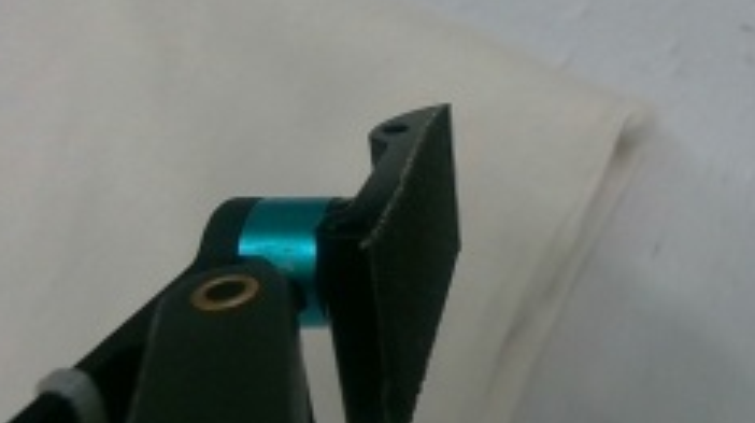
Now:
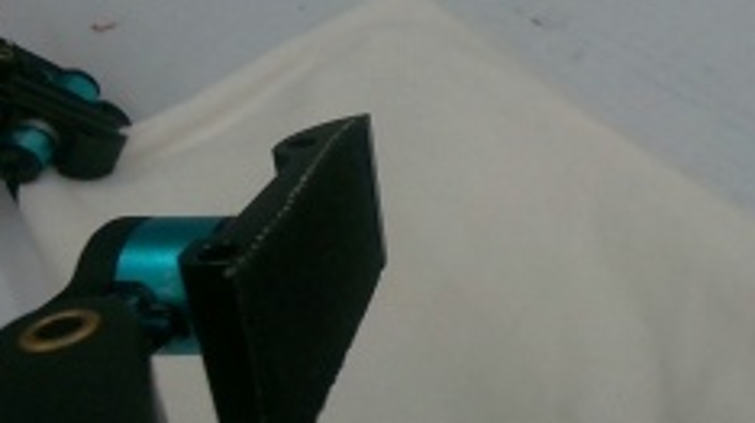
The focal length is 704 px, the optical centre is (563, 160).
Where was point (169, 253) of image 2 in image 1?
on the gripper
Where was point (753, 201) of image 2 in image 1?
out of view
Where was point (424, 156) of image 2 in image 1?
out of view
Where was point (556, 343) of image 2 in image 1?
[327, 6]
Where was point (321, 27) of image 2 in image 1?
out of view
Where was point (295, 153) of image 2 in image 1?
on the gripper
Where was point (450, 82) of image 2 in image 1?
out of view
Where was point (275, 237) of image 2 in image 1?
on the gripper
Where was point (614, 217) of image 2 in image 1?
out of view
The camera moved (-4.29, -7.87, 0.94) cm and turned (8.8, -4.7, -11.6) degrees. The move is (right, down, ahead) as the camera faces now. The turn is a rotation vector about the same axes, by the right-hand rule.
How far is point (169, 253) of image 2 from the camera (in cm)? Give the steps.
Match in image 1: it moves with the camera, so can't triangulate
Depth by eye ≈ 7.6 cm
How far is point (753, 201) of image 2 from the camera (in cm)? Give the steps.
Match in image 1: out of view, so can't triangulate
Depth by eye ≈ 24.5 cm
